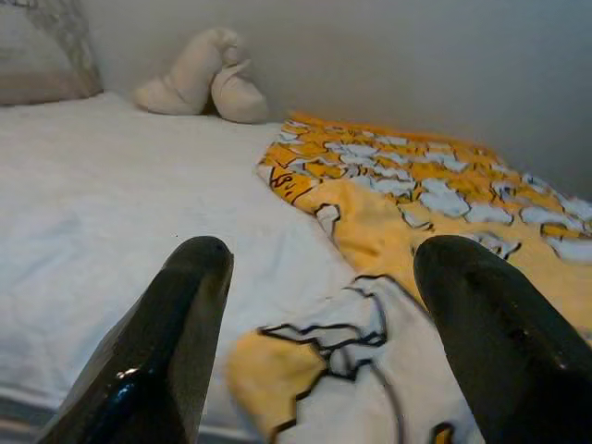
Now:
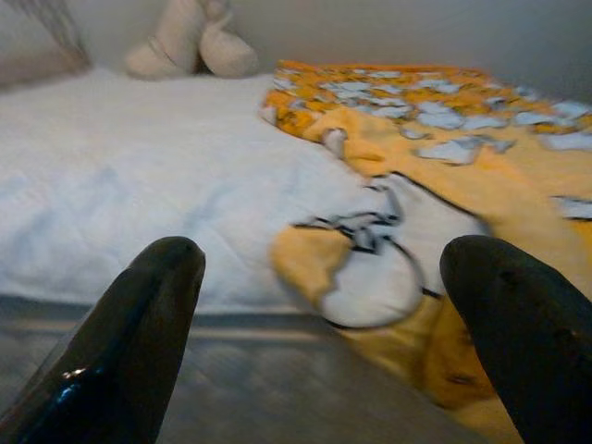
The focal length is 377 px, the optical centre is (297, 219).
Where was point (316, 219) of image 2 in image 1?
[286, 325]
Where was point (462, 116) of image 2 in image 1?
[468, 201]
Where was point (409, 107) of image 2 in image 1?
[413, 183]
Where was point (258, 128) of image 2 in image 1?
[251, 187]
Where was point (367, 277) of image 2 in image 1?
[336, 415]
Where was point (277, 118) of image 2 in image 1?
[272, 179]
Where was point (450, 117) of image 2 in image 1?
[454, 201]
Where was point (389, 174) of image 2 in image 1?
[380, 276]
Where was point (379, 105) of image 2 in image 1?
[383, 176]
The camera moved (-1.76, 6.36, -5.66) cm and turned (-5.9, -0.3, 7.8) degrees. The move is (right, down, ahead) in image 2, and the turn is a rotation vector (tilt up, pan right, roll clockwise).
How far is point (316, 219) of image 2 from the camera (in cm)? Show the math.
In image 1: (286, 325)
Lens distortion: small
With the camera's turn undone = (286, 325) rotated by (5.9, 0.3, -7.8) degrees = (300, 285)
Shift in y = 285 - 219 = 66 px
Pixels from centre = 285 - 219 = 66 px
Depth = (focal length · move down - pixels from centre · move ahead) / shift = (377 · 6.36 - 66 · (-5.66)) / 66 = (2397.72 - (-373.56)) / 66 = 2771.28 / 66 = 42.0 cm
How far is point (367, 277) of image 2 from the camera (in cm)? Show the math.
In image 1: (336, 415)
Lens distortion: small
With the camera's turn undone = (336, 415) rotated by (5.9, 0.3, -7.8) degrees = (359, 361)
Shift in y = 361 - 277 = 84 px
Pixels from centre = 361 - 219 = 142 px
Depth = (focal length · move down - pixels from centre · move ahead) / shift = (377 · 6.36 - 142 · (-5.66)) / 84 = (2397.72 - (-803.72)) / 84 = 3201.44 / 84 = 38.1 cm
